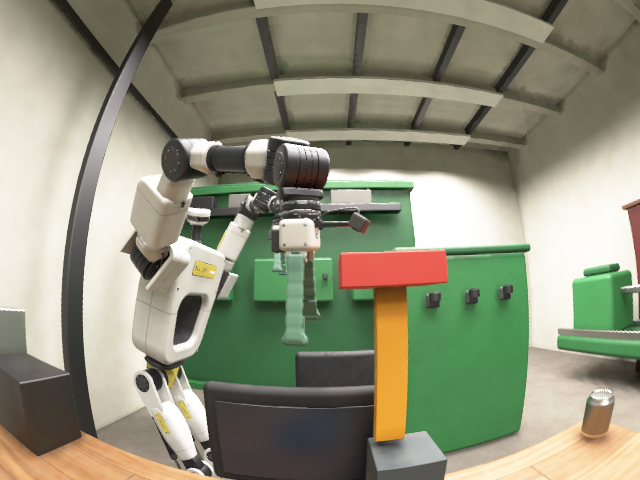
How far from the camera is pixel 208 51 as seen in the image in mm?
2636

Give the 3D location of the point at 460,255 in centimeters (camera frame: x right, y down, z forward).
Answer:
(99.7, 11.0, 179.0)

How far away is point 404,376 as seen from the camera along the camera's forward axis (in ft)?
1.15

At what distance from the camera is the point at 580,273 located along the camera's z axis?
2946 mm

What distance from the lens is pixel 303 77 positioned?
119.11 inches

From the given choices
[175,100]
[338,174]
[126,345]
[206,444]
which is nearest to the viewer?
[206,444]

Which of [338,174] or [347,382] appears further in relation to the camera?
[338,174]

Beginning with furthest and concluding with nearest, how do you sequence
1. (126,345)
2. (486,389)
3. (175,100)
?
1. (175,100)
2. (126,345)
3. (486,389)

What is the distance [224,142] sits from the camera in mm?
4413

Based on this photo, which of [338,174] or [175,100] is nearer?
[175,100]

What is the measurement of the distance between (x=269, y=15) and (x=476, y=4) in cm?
205.7

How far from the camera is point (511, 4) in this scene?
1.69 m

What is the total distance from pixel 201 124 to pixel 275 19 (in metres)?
2.31

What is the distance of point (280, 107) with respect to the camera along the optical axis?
3.70 m

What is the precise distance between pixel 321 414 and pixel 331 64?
3.66 m

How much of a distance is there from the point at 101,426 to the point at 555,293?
6.41 metres

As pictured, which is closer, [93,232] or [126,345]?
[93,232]

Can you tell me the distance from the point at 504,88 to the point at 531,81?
0.56 metres

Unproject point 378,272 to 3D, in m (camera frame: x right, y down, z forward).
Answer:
(0.075, 0.042, 0.348)

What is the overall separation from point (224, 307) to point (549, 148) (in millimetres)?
5489

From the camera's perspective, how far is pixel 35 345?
107.7 cm

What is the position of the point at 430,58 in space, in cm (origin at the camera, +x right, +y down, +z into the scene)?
(140.7, -231.2, 280.3)

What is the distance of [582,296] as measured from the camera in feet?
6.80
